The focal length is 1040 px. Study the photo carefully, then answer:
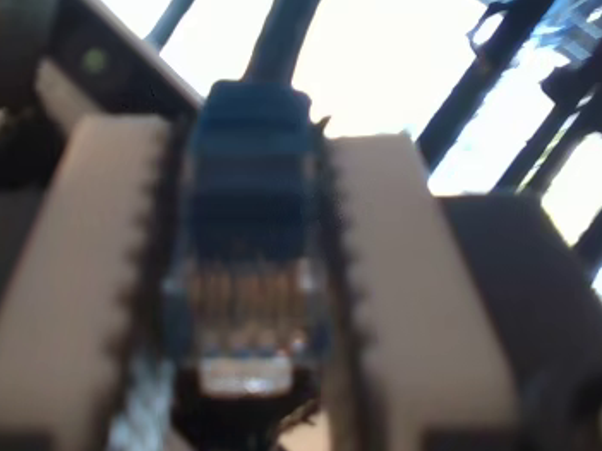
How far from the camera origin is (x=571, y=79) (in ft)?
7.801

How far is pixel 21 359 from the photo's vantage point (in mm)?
79

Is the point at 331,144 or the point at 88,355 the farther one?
the point at 331,144

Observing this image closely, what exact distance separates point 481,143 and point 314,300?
248.7 centimetres

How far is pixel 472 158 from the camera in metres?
2.545

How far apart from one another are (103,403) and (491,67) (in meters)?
2.335

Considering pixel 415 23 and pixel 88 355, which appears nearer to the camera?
pixel 88 355

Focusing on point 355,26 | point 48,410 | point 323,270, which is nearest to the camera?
point 48,410

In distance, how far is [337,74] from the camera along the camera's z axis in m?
2.735

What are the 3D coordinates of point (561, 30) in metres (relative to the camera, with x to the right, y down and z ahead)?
(0.617, -0.464, 2.484)

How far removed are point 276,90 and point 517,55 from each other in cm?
232.6

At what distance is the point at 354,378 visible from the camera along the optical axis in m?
0.081

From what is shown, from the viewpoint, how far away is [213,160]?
10.6 cm

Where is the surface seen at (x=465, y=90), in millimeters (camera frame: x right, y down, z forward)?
(372, -307, 2363)

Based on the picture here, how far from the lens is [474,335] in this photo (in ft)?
0.273

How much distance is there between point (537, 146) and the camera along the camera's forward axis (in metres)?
2.415

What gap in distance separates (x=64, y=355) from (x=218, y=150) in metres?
0.035

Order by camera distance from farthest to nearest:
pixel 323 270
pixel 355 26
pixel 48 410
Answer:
pixel 355 26
pixel 323 270
pixel 48 410

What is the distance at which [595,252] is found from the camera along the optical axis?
7.581 feet

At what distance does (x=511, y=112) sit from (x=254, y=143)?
8.090 ft

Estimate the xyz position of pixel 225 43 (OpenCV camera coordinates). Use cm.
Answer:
(-19.5, -46.9, 266.8)

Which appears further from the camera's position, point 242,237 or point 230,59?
point 230,59

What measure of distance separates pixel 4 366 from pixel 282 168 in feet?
0.124
